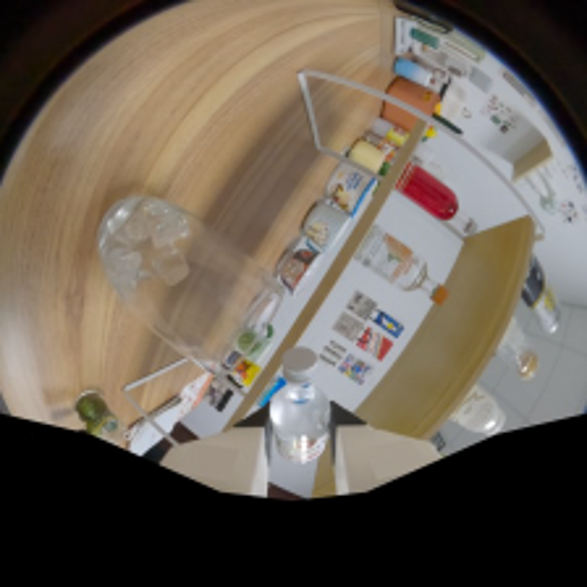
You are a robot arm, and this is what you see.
Measured from the camera, the wooden table @ (171, 119) is 4.3 inches away.
Of the red can @ (431, 192) and pixel (182, 263), the one with the larger depth is the red can @ (431, 192).
The camera sees pixel (200, 323) at a depth of 3.6 inches.
Pixel (134, 344) has a depth from the camera of 9.0 inches.
The distance between the camera and pixel (305, 187) comes out to 17.4 inches.
The distance between the camera and pixel (142, 247) comes out to 3.8 inches.
From the lens, pixel (140, 221) is about 4.0 inches away.
In this image, the depth of pixel (182, 195) is roughly 7.1 inches.
